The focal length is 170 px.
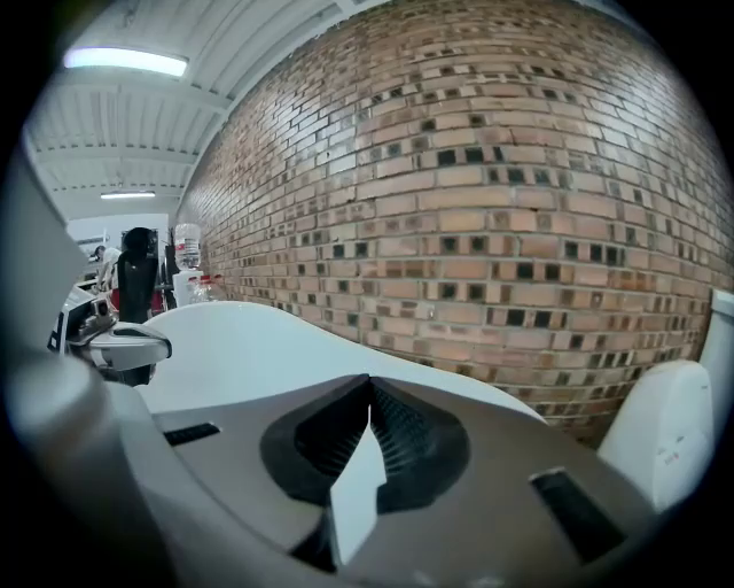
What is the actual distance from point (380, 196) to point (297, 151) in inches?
19.14

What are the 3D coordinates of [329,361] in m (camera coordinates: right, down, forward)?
(-0.142, 0.252, 0.595)

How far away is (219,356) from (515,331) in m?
1.082

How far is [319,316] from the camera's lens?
2.211 feet

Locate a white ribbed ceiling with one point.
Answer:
(150, 125)

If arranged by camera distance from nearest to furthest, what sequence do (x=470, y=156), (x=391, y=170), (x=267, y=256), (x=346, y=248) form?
(x=470, y=156) → (x=391, y=170) → (x=346, y=248) → (x=267, y=256)

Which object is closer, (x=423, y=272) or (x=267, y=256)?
(x=423, y=272)

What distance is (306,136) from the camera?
1.830 feet

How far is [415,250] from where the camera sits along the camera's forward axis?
45.7 cm

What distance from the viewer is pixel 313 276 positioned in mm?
653

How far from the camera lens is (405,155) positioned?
1.362 feet

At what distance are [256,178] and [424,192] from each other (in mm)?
928

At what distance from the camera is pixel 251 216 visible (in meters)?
0.821

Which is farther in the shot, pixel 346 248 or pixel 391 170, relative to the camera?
pixel 346 248

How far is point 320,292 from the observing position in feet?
2.125

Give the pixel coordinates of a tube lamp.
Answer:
(123, 60)

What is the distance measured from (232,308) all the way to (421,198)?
2.995 feet

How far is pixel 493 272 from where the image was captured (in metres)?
0.373

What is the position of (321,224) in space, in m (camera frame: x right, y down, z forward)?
(-0.171, -0.245, 0.592)
